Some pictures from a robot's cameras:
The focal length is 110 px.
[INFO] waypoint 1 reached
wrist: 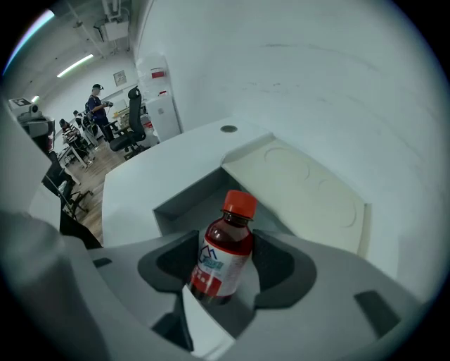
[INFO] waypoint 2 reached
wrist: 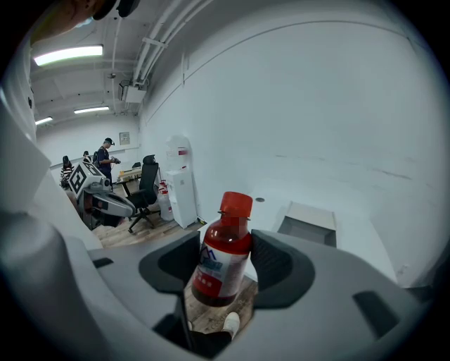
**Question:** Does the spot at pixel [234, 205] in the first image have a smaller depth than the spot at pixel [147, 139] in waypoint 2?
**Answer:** yep

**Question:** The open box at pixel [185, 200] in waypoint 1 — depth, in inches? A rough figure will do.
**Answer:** 6 inches

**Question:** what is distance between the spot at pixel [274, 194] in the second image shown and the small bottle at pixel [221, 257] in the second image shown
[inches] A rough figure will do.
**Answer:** 29 inches

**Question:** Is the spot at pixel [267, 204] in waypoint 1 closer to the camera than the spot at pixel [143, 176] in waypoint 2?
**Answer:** yep

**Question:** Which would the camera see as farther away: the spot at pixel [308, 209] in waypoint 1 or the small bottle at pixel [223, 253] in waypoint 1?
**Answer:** the spot at pixel [308, 209] in waypoint 1

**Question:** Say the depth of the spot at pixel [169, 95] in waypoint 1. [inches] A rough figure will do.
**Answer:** 31 inches

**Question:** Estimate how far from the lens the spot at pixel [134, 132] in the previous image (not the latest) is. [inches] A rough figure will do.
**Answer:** 41 inches

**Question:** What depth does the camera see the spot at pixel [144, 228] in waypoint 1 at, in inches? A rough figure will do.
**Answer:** 5 inches

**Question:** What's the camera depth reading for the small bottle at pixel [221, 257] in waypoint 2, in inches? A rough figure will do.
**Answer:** 3 inches

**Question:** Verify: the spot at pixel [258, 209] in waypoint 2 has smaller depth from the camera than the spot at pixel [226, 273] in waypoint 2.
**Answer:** nope

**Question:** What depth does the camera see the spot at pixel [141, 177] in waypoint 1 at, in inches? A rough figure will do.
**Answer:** 8 inches

